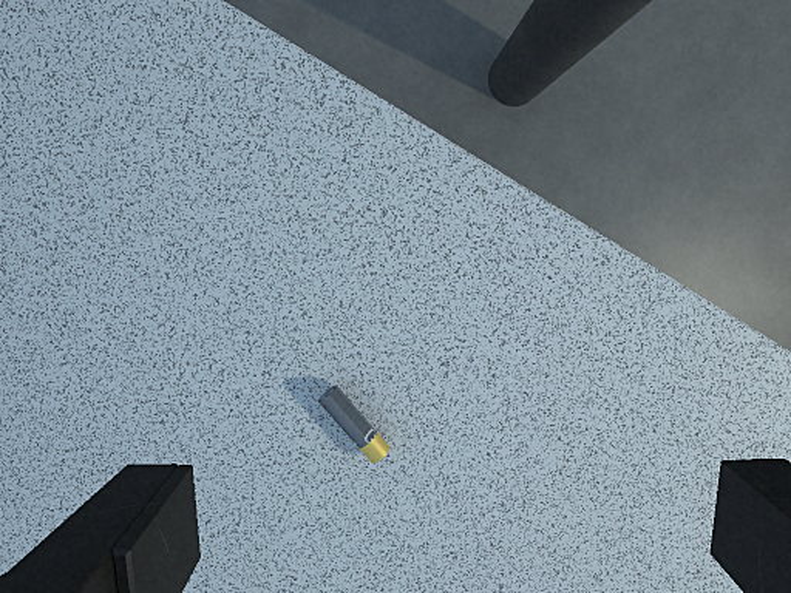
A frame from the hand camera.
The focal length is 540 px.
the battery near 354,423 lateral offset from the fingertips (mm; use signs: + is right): -34
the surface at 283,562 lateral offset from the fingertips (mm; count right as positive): -82
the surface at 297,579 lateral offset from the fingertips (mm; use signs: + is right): -73
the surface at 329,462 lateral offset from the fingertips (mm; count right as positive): -51
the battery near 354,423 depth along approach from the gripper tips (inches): 8.1
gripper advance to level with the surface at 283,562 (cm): 21.5
